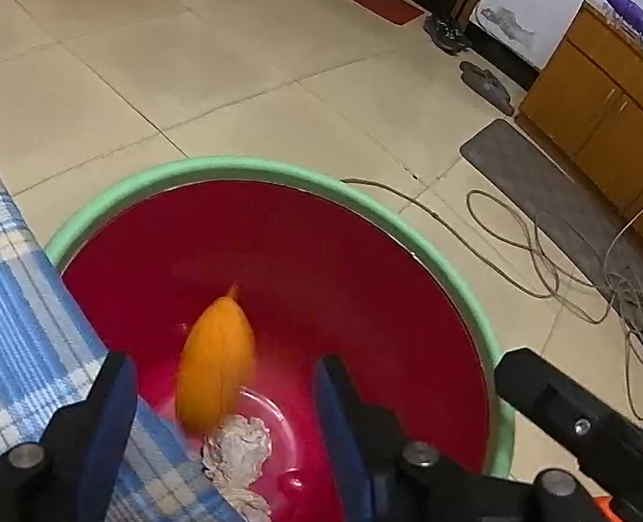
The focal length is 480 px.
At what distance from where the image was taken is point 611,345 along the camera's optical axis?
1204 millimetres

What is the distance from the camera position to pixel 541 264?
127.2 centimetres

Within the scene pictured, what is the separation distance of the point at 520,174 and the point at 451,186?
1.268 ft

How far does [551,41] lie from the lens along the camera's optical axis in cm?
191.4

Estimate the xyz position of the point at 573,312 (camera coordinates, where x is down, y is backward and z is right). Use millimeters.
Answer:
(147, -1204, 715)

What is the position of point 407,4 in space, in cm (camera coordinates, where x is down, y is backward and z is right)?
(-133.8, -225.1, 50.9)

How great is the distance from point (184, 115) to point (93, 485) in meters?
1.137

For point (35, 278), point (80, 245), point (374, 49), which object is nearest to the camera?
point (35, 278)

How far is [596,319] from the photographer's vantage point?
4.062ft

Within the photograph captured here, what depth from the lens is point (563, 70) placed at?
1514mm

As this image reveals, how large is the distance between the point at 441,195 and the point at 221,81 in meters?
0.677

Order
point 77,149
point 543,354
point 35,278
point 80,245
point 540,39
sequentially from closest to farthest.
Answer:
point 35,278 < point 80,245 < point 77,149 < point 543,354 < point 540,39

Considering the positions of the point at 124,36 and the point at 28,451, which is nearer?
the point at 28,451

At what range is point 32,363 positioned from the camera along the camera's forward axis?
0.142 metres

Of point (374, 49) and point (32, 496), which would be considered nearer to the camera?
point (32, 496)

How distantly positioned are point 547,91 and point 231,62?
46.46 inches

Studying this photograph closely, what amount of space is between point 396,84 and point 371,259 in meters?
1.442

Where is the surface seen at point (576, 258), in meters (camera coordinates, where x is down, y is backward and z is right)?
(0.000, -1.366, 0.819)

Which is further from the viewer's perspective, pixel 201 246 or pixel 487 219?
pixel 487 219

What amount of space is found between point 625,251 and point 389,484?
1841 millimetres

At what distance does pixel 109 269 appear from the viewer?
0.240 metres

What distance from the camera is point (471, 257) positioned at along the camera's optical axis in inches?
45.72

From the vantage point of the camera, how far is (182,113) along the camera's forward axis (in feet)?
3.595
